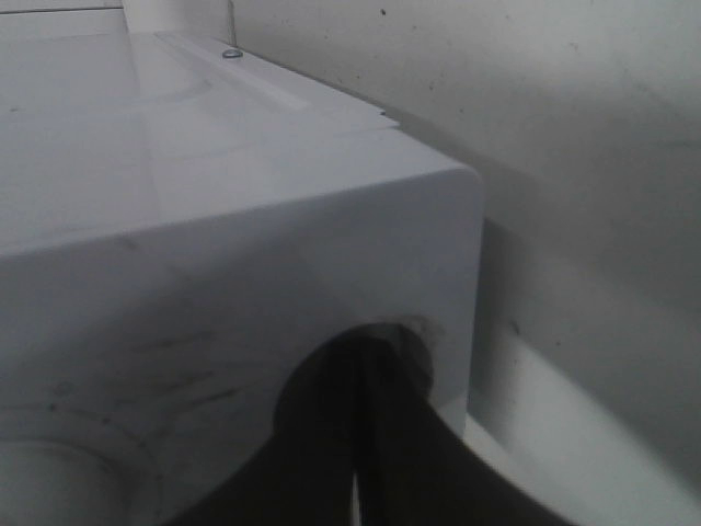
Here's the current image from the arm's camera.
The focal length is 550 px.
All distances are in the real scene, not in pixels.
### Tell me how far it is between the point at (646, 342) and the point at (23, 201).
Roughly 4.3 inches in a straight line.

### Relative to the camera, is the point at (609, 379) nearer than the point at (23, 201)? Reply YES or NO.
NO

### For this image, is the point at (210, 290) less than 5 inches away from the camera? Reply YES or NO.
YES

